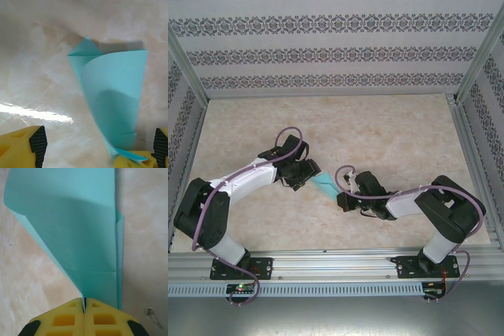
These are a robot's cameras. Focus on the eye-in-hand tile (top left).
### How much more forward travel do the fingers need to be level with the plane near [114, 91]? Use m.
0.076

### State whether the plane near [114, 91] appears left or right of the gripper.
right

